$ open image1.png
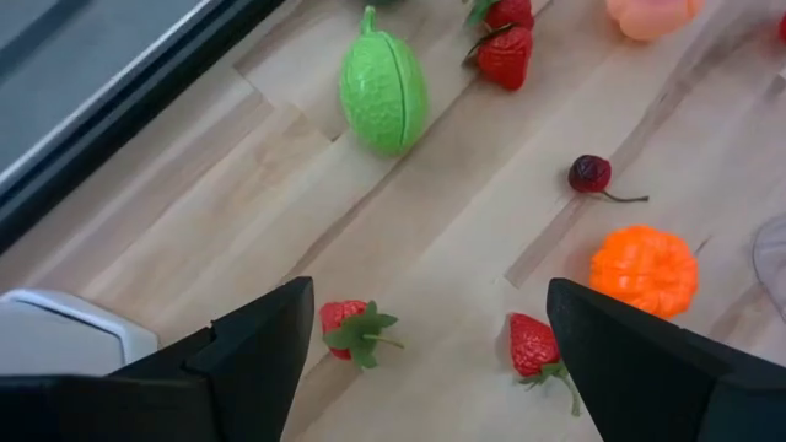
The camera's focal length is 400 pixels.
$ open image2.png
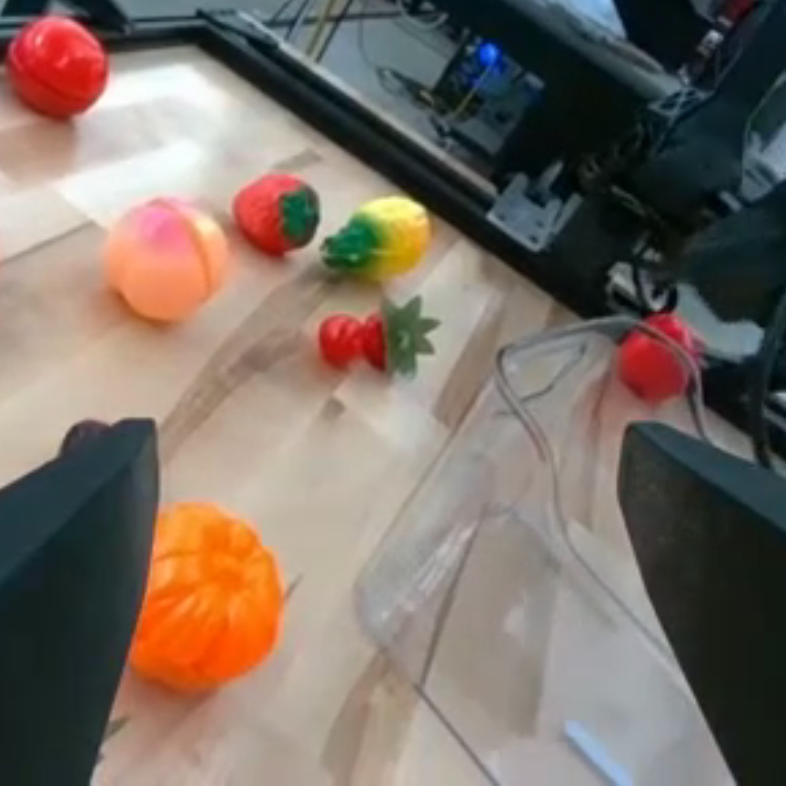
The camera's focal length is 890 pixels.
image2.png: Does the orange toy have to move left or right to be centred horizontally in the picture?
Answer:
Right.
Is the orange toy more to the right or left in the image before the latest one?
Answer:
Right.
